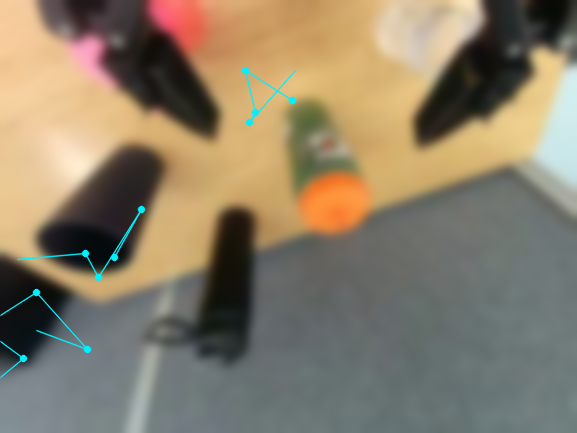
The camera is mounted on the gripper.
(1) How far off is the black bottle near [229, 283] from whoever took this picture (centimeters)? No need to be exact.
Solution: 36
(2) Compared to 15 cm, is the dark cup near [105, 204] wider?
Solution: no
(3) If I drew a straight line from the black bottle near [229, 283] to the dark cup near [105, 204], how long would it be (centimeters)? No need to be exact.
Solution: 18
